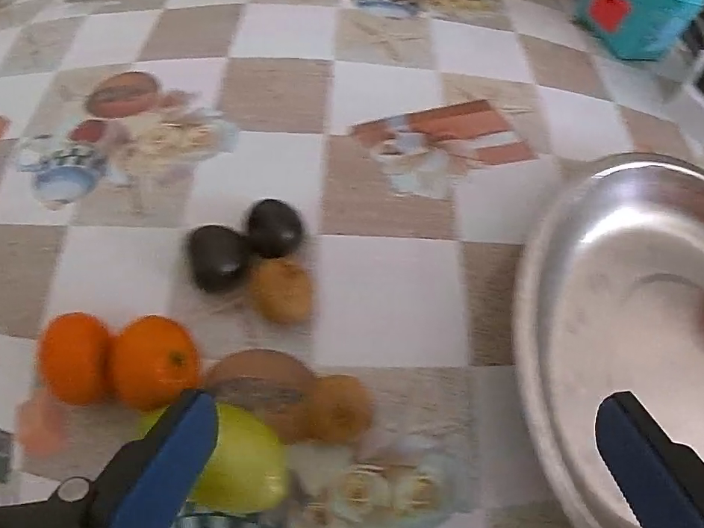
the brown fruit at pixel column 281, row 286 aperture needed	2.5 centimeters
the brown fruit at pixel column 281, row 286-the green fruit at pixel column 243, row 478 closer to camera	the green fruit
